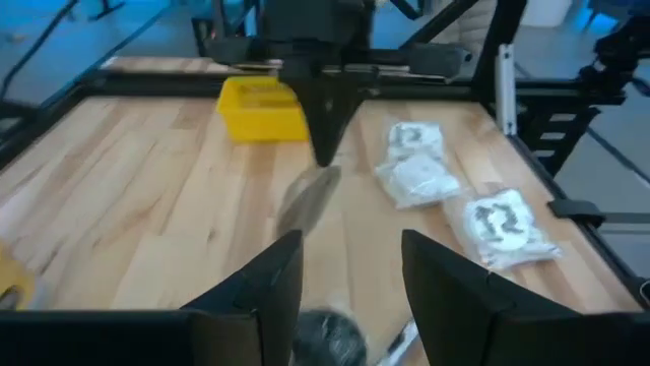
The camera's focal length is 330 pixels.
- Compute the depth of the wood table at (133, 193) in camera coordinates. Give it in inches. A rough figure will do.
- 16 inches.
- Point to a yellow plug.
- This image doesn't seem to have a yellow plug in it.
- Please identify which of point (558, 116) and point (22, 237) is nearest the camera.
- Point (22, 237).
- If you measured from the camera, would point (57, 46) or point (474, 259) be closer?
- Point (474, 259).
